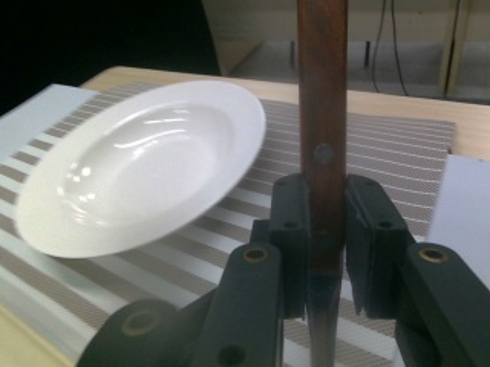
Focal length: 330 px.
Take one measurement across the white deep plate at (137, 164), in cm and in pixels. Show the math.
Actual size ≈ 20.2 cm
Opposite edges: (22, 236), (259, 101)
Apparent size = sqrt((259 - 22)^2 + (236 - 101)^2) = 273 px
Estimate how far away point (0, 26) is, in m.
0.67
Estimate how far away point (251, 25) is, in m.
1.47
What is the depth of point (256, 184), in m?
0.27
